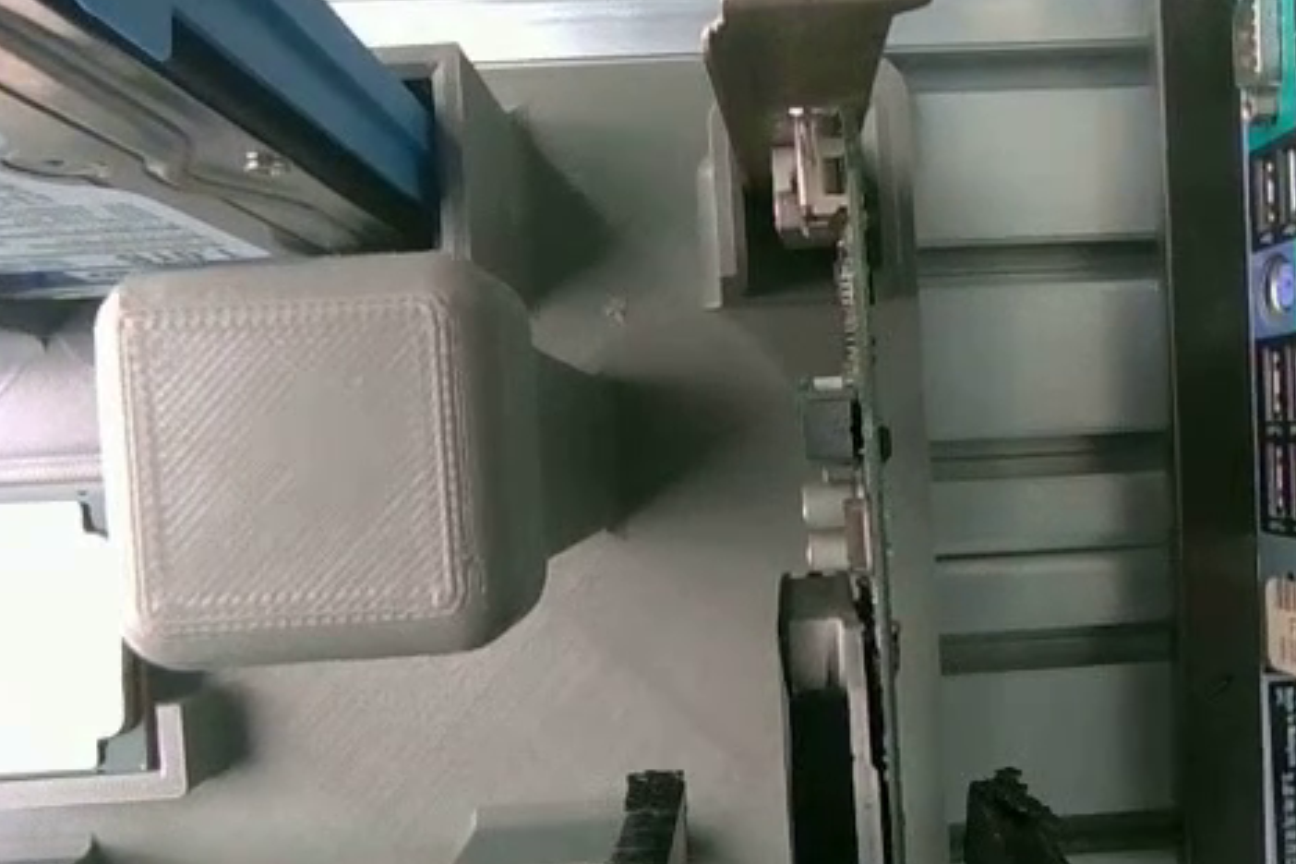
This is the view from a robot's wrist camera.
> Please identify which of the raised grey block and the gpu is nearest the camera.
the raised grey block
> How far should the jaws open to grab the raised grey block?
about 0.030 m
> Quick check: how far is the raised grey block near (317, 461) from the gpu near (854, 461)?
about 0.081 m
